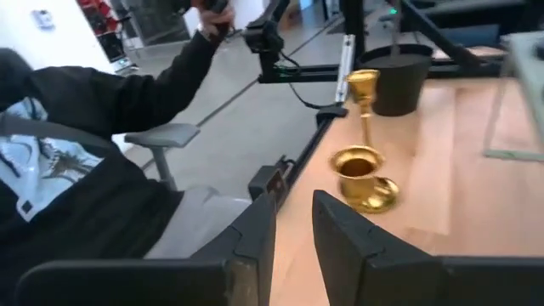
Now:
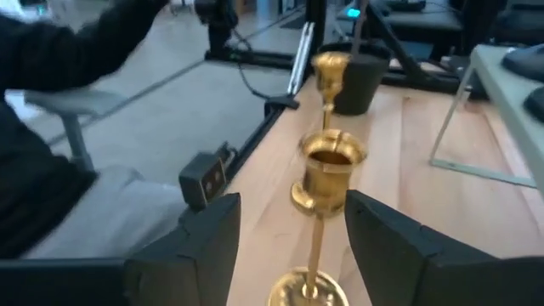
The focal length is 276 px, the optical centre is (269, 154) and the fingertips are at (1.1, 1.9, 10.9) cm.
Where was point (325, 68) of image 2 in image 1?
[358, 84]
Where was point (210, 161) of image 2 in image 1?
[271, 173]
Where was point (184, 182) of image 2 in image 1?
[252, 191]
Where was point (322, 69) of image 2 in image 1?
[355, 85]
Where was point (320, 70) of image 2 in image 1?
[353, 85]
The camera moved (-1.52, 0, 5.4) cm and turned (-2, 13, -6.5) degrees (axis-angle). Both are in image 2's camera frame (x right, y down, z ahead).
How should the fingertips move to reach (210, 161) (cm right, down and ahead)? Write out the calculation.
Same point in image 1: (271, 173)
Lens distortion: small
Without the rotation = (271, 173) rotated by (2, -13, 6.5) degrees = (206, 160)
Shift in x = 206 - 210 = -4 px, too small to triangulate
Depth by eye ~ 29.5 cm
Right of the camera = (x - centre x) * depth / focal length = (210 - 269) * 29.5 / 276 = -6.3 cm
Down from the camera = (y - centre y) * depth / focal length = (161 - 154) * 29.5 / 276 = 0.7 cm
From the fingertips = (right, down, depth) - fingertips = (-6.3, 0.7, 29.5) - (1.1, 1.9, 10.9) = (-7.4, -1.2, 18.6) cm
If I closed now, would that point be between the fingertips? no
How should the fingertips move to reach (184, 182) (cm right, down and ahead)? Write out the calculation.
Same point in image 1: (252, 191)
Lens distortion: small
Without the rotation = (252, 191) rotated by (2, -13, 6.5) degrees = (184, 177)
Shift in y = 177 - 182 = -5 px, too small to triangulate
Depth by eye ~ 28.5 cm
Right of the camera = (x - centre x) * depth / focal length = (184 - 269) * 28.5 / 276 = -8.8 cm
Down from the camera = (y - centre y) * depth / focal length = (182 - 154) * 28.5 / 276 = 2.9 cm
From the fingertips = (right, down, depth) - fingertips = (-8.8, 2.9, 28.5) - (1.1, 1.9, 10.9) = (-9.9, 1.0, 17.6) cm
If I closed now, would that point be between the fingertips? no
